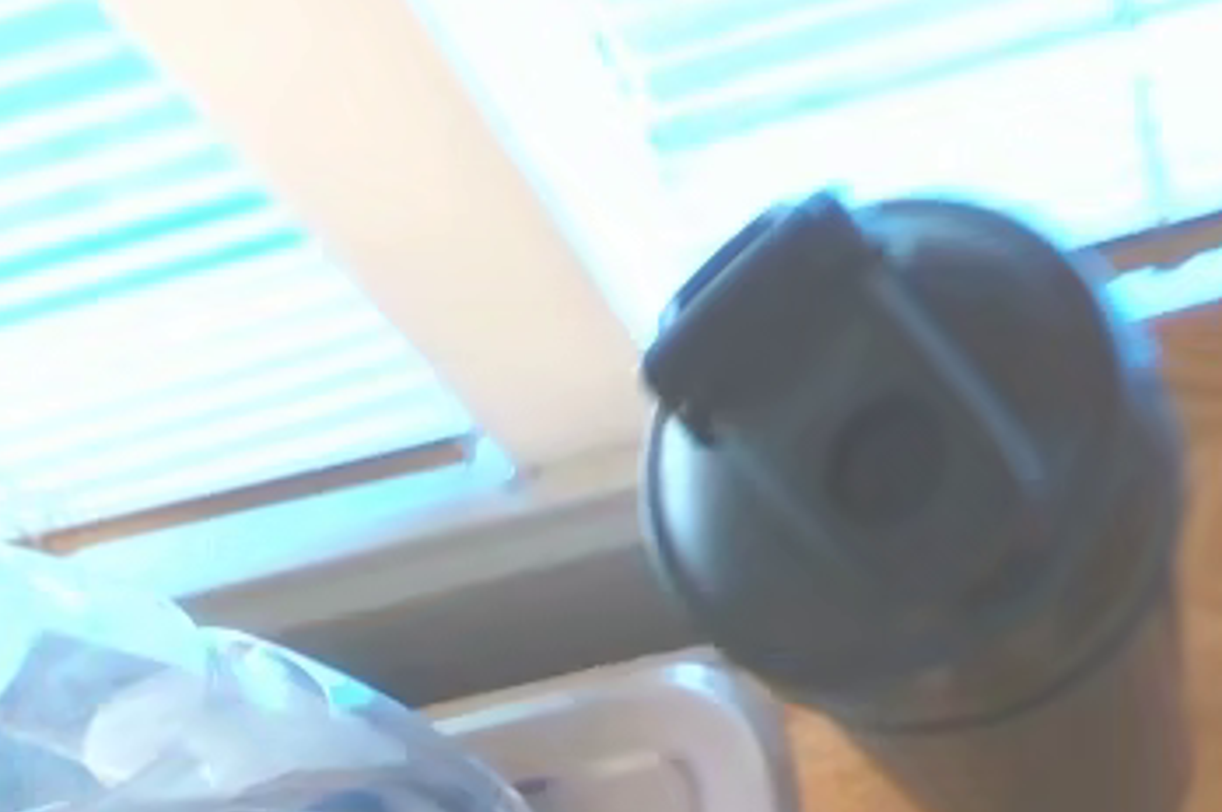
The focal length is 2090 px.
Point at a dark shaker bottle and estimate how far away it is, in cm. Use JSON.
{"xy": [936, 516], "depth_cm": 34.3}
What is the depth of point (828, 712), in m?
0.386
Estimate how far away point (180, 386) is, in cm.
70.4
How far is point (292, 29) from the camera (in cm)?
52.9
